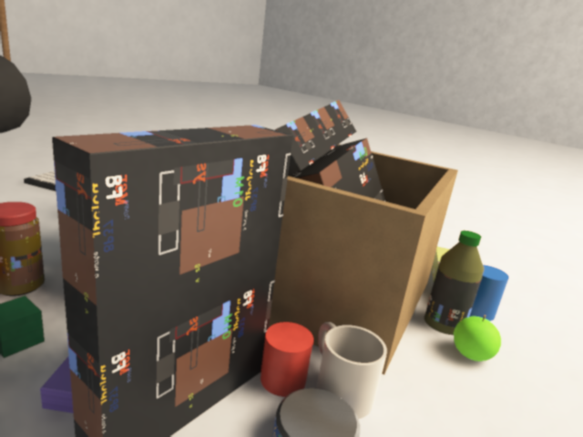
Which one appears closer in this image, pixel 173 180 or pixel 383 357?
pixel 173 180

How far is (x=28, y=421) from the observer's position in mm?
414

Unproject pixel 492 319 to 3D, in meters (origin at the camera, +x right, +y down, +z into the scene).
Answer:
(0.331, 0.166, 0.696)

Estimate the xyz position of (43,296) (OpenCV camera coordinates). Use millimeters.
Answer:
(-356, 112, 606)

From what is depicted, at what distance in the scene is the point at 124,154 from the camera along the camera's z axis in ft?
0.92

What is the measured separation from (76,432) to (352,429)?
10.10 inches

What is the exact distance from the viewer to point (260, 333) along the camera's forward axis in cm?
48.9

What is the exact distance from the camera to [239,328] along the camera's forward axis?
0.45m

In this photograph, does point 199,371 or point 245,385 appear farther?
point 245,385

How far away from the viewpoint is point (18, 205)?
59.1 cm

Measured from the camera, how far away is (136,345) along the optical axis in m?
0.34

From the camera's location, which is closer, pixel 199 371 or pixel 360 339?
pixel 199 371

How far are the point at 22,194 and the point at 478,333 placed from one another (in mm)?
961

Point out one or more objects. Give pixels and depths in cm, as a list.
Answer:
- cylinder (489, 293): 67.6 cm
- bottle (455, 284): 61.6 cm
- mug (348, 373): 44.5 cm
- box (166, 269): 34.3 cm

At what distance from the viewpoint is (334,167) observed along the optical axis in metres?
0.58

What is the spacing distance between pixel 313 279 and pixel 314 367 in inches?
4.34

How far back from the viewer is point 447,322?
25.11 inches

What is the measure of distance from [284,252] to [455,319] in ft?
0.93
